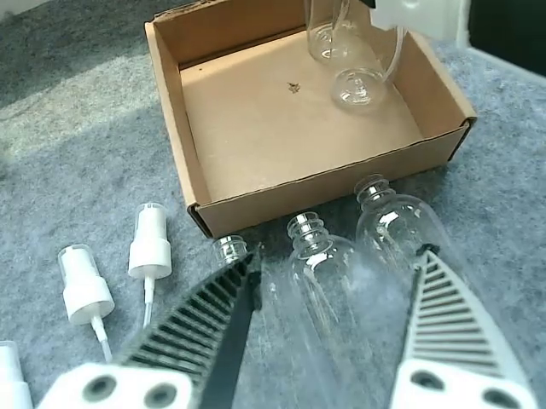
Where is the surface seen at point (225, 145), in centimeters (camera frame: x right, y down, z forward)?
(-3.1, -3.8, 25.3)

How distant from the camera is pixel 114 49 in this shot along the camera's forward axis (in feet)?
1.026

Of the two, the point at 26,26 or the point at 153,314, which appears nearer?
the point at 153,314

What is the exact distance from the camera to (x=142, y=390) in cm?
7.2

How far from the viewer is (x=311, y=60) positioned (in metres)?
0.278

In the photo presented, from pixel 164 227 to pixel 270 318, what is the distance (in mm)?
79

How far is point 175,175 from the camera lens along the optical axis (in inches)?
9.89

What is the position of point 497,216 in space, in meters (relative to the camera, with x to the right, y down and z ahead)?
(0.124, 0.007, 0.212)

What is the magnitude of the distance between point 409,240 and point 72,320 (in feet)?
0.606

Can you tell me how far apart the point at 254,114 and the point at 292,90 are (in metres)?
0.032

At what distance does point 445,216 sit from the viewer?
0.216 meters

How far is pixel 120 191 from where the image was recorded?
251 mm

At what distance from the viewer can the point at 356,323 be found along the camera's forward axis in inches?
7.72

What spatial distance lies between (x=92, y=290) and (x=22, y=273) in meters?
0.063

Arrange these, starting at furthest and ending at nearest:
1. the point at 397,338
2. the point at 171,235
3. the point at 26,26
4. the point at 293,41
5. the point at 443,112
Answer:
1. the point at 26,26
2. the point at 293,41
3. the point at 171,235
4. the point at 443,112
5. the point at 397,338

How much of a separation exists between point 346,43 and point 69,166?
21.3cm

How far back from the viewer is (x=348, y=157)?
0.779ft

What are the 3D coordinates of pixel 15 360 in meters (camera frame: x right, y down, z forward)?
(-0.135, 0.083, 0.203)

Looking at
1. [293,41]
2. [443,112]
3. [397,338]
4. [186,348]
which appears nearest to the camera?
[186,348]

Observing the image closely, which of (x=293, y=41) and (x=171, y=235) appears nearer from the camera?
(x=171, y=235)

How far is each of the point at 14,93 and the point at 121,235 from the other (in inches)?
6.68

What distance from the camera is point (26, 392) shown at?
192 mm

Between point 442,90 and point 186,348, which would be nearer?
point 186,348
